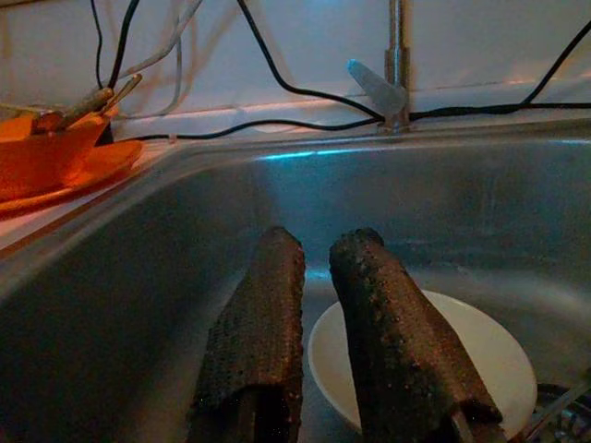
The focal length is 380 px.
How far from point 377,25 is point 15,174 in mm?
409

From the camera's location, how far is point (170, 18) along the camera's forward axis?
1.539 ft

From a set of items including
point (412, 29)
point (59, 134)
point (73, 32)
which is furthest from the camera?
point (73, 32)

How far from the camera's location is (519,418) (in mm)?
240

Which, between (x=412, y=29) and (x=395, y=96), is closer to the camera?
(x=395, y=96)

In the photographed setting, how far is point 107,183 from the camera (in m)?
0.367

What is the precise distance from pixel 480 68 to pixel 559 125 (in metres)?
0.114

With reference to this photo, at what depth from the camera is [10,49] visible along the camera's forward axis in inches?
20.81

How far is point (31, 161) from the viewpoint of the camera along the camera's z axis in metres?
0.322

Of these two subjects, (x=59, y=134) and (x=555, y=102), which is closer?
(x=59, y=134)

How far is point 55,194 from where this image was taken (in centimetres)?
32.7

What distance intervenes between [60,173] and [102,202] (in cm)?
7.4

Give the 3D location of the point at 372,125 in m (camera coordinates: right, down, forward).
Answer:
(0.094, -0.114, 0.453)

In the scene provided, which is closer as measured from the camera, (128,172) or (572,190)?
(572,190)

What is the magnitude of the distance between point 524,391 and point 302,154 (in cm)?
29.3

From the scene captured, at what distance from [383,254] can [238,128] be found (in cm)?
44.6

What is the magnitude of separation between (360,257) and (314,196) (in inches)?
13.50

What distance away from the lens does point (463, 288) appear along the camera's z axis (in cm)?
41.3

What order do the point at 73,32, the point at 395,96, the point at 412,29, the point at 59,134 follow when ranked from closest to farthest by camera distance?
the point at 59,134, the point at 395,96, the point at 412,29, the point at 73,32

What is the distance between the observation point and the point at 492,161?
372mm

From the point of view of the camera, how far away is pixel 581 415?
302 mm

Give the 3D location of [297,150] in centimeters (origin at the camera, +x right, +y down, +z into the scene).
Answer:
(0.2, -7.5, 41.5)

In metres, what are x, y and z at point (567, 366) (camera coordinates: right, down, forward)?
(0.249, 0.138, 0.333)
